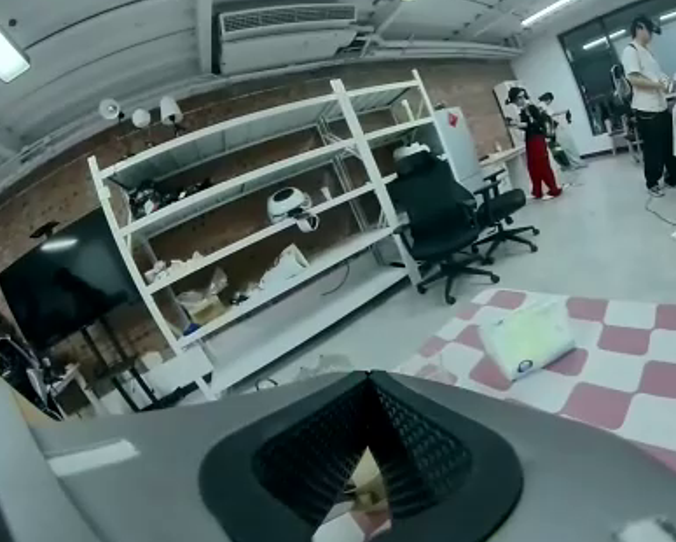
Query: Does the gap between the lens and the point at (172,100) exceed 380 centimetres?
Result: No.
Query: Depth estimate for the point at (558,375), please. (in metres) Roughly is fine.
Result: 0.31
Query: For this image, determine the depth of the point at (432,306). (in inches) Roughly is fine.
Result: 75
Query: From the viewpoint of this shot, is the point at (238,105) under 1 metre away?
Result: No.
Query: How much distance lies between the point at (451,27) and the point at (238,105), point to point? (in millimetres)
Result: 3337
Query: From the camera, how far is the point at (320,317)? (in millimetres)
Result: 2252
